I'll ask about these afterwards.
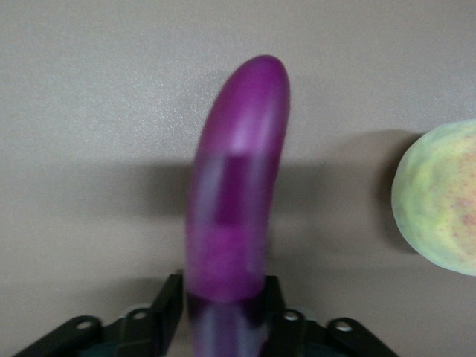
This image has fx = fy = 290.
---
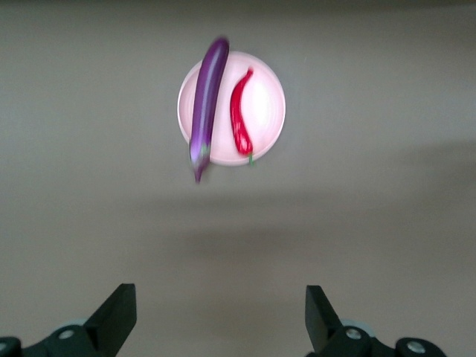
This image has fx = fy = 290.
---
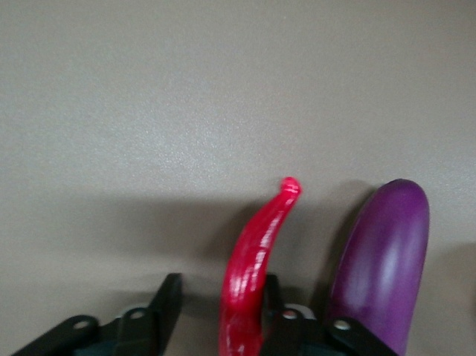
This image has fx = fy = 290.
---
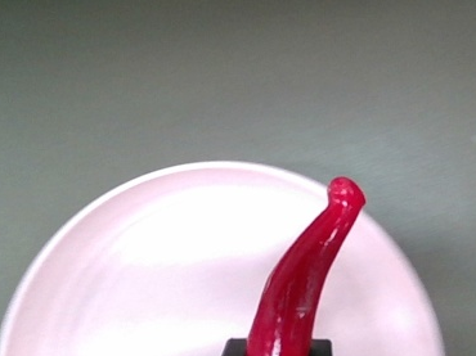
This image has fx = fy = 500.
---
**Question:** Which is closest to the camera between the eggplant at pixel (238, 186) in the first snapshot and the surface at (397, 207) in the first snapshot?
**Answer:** eggplant at pixel (238, 186) in the first snapshot

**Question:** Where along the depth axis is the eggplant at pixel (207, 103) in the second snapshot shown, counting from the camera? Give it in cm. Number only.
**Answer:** 50.1

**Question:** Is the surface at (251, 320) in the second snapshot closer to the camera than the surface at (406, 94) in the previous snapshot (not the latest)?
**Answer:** No

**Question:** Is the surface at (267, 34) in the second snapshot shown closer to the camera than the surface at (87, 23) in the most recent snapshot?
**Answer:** No

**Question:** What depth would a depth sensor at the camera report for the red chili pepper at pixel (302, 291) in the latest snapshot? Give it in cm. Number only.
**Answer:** 14.4

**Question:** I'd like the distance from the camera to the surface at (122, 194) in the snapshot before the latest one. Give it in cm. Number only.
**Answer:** 15.2

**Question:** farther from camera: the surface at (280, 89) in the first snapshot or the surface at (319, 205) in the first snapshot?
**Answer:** surface at (319, 205) in the first snapshot

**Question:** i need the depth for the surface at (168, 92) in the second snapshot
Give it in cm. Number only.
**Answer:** 54.8

